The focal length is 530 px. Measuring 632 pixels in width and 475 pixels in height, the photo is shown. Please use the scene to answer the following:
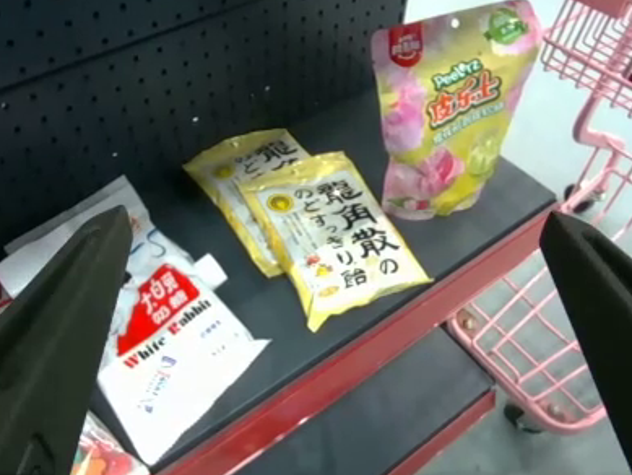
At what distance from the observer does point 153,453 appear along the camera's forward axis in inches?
16.31

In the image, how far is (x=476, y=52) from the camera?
496 millimetres

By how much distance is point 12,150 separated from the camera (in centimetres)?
48.4

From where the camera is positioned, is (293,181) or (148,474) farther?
(293,181)

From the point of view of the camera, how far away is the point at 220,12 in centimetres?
53.6

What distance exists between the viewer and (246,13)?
55.4 centimetres

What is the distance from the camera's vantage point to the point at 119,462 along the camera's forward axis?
15.95 inches

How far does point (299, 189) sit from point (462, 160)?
0.553 feet

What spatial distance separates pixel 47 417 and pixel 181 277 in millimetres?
397

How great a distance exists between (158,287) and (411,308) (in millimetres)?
239

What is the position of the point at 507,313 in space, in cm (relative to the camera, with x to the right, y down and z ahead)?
(35.9, 14.4, 101.7)

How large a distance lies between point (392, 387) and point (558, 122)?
995 millimetres

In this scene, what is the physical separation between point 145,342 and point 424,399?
0.570 m

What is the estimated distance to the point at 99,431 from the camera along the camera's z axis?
0.410 meters

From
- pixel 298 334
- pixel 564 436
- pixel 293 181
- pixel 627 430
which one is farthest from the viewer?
pixel 564 436

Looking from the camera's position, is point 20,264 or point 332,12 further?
point 332,12

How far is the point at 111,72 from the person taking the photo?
0.501m

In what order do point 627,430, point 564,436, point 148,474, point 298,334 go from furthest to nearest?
point 564,436
point 298,334
point 148,474
point 627,430

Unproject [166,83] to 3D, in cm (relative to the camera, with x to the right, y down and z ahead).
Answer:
(-15.2, -15.5, 54.4)

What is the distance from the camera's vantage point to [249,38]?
1.880ft

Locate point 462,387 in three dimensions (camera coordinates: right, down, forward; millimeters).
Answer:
(243, 252, 896)

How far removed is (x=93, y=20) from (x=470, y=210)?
1.370 ft
